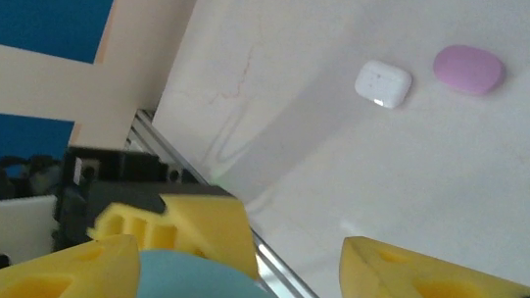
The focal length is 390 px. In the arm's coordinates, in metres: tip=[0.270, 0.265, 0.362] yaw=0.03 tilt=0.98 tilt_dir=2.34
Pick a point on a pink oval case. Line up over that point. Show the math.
Pink oval case: at (469, 70)
Where the gripper would land: (520, 209)
Offset right in the image ≈ -0.021 m
Offset up in the image ≈ 0.126 m
Image right, in the arm's axes = (cos(yaw), sin(yaw)) = (cos(0.03), sin(0.03)) = (1.000, 0.030)
Image up, in the arm's axes = (-sin(yaw), cos(yaw)) = (-0.030, 1.000)
Move = offset right × image right + offset up × image up = -0.021 × (1.000, 0.030) + 0.126 × (-0.030, 1.000) = (-0.025, 0.125) m
New position = tip + move = (0.270, 0.265) + (-0.025, 0.125) = (0.245, 0.390) m
Distance to move = √((-0.025)² + 0.125²) = 0.127 m
Already lined up (within 0.02 m)? 0.127 ≥ 0.02, so no
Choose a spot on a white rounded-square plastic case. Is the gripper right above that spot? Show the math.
White rounded-square plastic case: at (383, 84)
Where the gripper would land: (520, 209)
Offset right in the image ≈ -0.107 m
Offset up in the image ≈ 0.129 m
Image right, in the arm's axes = (cos(yaw), sin(yaw)) = (cos(0.03), sin(0.03)) = (1.000, 0.030)
Image up, in the arm's axes = (-sin(yaw), cos(yaw)) = (-0.030, 1.000)
Move = offset right × image right + offset up × image up = -0.107 × (1.000, 0.030) + 0.129 × (-0.030, 1.000) = (-0.111, 0.126) m
New position = tip + move = (0.270, 0.265) + (-0.111, 0.126) = (0.159, 0.391) m
Distance to move = √((-0.111)² + 0.126²) = 0.168 m
Lined up (within 0.02 m)? 0.168 ≥ 0.02, so no
